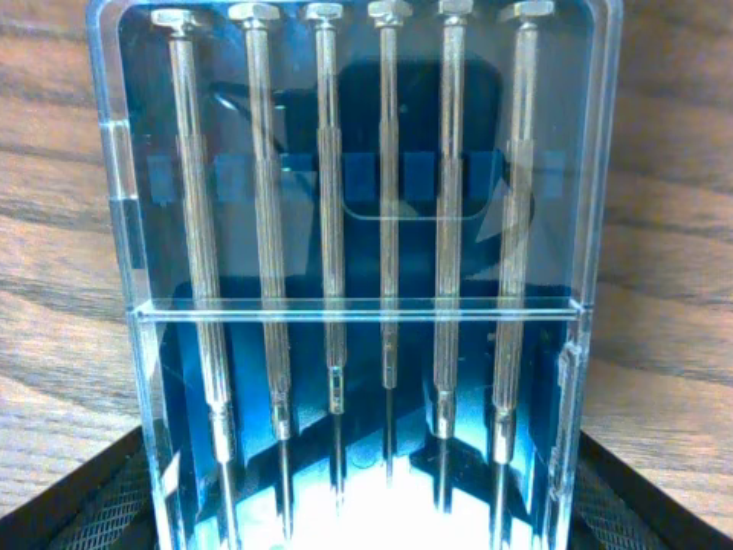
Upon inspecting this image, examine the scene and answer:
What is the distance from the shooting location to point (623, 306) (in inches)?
3.64

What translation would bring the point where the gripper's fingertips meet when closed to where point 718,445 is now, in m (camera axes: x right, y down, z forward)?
(0.072, 0.001, 0.004)

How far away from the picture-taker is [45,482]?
105mm

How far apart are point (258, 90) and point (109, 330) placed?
5.6 cm

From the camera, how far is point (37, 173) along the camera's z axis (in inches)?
3.53

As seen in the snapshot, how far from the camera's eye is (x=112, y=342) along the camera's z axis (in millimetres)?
97

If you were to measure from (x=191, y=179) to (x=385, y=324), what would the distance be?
0.126 feet

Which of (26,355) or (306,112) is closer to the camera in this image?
(306,112)

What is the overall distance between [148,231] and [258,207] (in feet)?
0.059

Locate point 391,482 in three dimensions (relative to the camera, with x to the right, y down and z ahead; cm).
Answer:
(0.5, 3.8, 9.1)

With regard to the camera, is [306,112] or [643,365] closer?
[306,112]

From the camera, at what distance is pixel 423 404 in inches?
3.39

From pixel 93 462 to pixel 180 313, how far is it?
0.025 meters

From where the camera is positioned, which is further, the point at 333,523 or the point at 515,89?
the point at 333,523

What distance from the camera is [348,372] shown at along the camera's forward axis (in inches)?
3.33

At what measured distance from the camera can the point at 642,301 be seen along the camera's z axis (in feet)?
0.303

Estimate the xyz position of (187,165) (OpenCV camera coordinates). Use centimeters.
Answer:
(-2.8, -1.7, 7.7)

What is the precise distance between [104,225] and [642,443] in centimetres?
11.3

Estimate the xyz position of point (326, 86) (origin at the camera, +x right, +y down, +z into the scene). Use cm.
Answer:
(-0.6, -2.8, 7.4)

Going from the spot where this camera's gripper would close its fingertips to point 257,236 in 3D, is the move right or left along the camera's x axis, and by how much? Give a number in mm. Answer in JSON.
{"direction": "left", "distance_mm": 17}

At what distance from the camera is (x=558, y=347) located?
80mm

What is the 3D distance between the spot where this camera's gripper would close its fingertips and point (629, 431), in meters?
0.054

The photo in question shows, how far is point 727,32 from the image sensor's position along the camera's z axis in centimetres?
8.1
